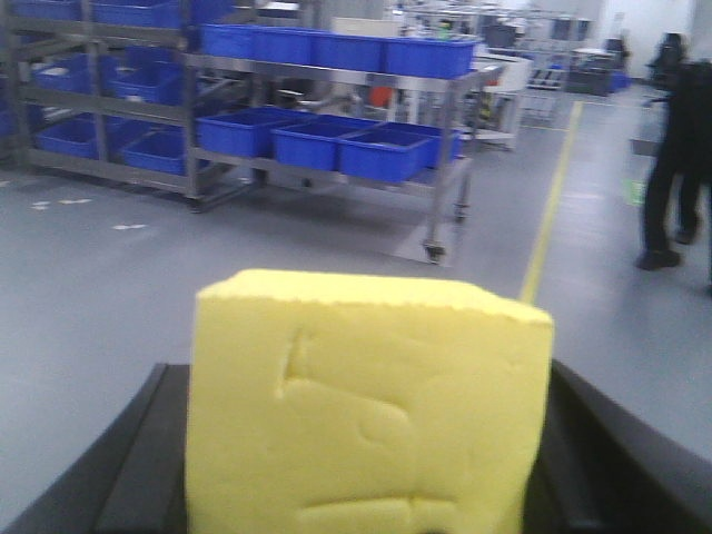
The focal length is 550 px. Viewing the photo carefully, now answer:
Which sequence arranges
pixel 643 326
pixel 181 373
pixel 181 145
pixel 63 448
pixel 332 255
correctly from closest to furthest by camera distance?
pixel 181 373, pixel 63 448, pixel 643 326, pixel 332 255, pixel 181 145

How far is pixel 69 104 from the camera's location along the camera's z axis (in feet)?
10.40

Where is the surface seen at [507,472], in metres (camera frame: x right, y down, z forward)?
(0.023, 0.034, 0.086)

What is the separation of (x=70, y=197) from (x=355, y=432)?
352.6cm

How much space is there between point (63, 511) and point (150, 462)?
0.01m

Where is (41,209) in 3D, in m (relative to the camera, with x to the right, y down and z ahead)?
(-1.677, -0.211, 2.992)

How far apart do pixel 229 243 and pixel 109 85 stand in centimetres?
120.8

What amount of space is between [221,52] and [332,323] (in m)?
2.92

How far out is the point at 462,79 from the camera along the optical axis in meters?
2.35

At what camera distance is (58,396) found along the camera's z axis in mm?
1633

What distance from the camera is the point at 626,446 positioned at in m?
0.08

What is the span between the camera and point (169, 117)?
2965mm

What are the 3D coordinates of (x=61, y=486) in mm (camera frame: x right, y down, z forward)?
(-40, 32, 75)

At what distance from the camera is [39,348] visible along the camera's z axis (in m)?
1.85

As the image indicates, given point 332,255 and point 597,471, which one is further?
point 332,255

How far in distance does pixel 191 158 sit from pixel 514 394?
3.07 m

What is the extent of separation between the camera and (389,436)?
0.08 metres

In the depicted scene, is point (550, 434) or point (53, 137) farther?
point (53, 137)

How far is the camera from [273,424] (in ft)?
0.27

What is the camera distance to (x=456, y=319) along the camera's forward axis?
81 mm

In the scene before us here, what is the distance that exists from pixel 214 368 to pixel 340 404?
0.063 feet

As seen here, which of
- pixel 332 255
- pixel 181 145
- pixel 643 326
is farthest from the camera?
pixel 181 145

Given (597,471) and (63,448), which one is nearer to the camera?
(597,471)
